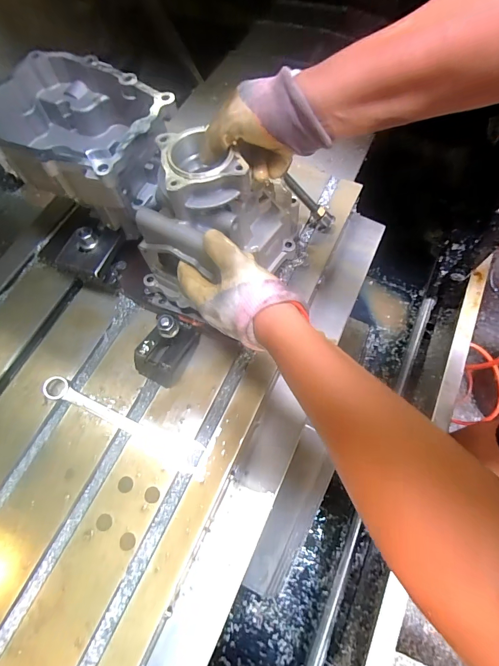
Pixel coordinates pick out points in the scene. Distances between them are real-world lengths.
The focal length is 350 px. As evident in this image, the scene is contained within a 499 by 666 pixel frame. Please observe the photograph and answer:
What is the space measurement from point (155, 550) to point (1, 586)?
0.199 metres

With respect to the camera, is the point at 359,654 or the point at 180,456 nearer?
the point at 180,456

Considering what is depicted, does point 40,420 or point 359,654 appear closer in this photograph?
point 40,420

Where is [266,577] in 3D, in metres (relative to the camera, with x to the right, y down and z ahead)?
(0.035, 0.502, 0.712)

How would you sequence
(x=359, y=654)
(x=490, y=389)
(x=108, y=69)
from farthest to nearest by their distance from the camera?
1. (x=490, y=389)
2. (x=359, y=654)
3. (x=108, y=69)

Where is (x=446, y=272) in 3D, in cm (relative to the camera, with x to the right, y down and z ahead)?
(49.5, -15.1, 87.4)

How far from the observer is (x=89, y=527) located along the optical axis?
46.9 cm

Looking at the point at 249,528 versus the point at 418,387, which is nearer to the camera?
the point at 249,528

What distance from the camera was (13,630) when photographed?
428 millimetres

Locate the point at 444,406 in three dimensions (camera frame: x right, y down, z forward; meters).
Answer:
(0.406, 0.153, 0.722)

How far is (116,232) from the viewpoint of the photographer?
55.0 centimetres

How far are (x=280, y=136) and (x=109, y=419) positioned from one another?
1.451 feet

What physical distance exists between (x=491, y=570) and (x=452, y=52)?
367mm

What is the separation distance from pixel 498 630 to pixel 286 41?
1295 millimetres

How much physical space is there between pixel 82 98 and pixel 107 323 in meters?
0.332

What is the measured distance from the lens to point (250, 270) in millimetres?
336

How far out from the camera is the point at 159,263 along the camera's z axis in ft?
1.621

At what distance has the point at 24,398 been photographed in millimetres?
532

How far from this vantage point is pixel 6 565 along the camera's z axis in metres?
0.458

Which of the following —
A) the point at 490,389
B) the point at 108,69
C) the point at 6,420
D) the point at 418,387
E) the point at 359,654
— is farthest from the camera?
the point at 490,389

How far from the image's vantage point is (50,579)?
0.445 meters

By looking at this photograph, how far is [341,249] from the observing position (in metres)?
0.734

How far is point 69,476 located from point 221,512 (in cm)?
23.2
